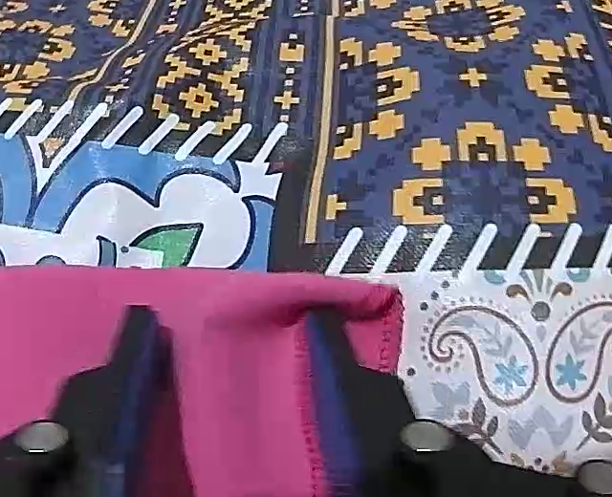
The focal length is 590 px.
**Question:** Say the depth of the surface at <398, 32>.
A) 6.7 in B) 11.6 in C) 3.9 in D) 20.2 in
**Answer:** A) 6.7 in

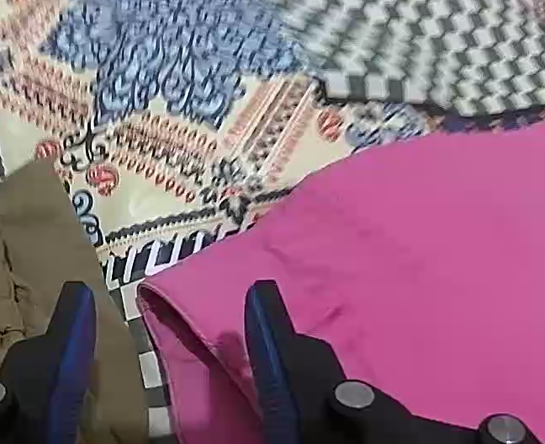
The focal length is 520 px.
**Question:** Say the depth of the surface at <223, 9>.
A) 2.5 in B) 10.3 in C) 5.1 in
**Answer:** B) 10.3 in

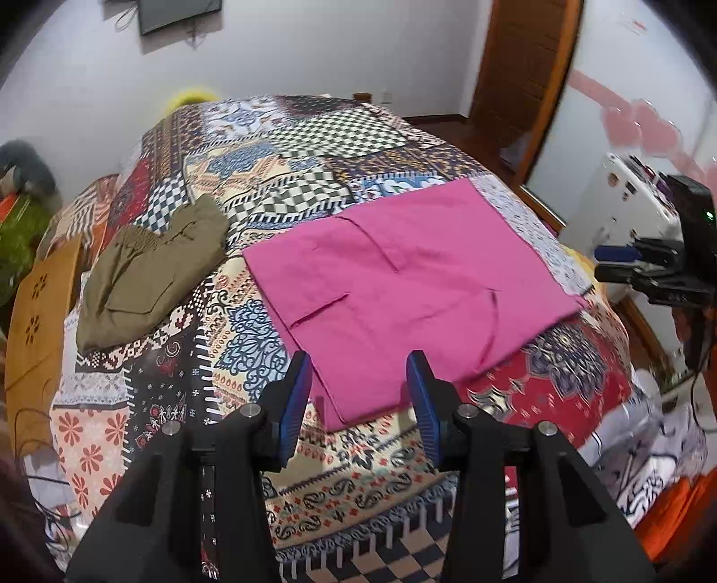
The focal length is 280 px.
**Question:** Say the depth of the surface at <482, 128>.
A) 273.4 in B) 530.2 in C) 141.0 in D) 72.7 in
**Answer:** D) 72.7 in

